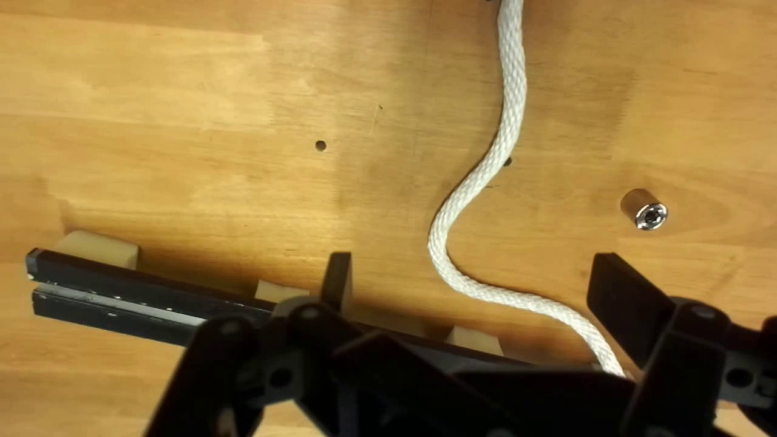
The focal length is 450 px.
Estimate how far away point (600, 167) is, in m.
0.382
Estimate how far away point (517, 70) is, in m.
0.335
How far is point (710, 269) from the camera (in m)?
0.434
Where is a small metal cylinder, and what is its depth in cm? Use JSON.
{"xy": [646, 211], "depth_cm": 37.0}
